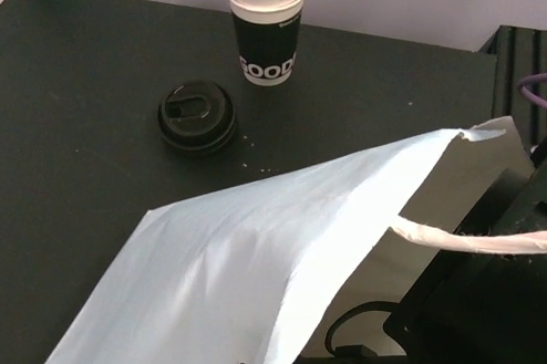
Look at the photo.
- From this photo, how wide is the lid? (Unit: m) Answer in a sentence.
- It measures about 0.082 metres.
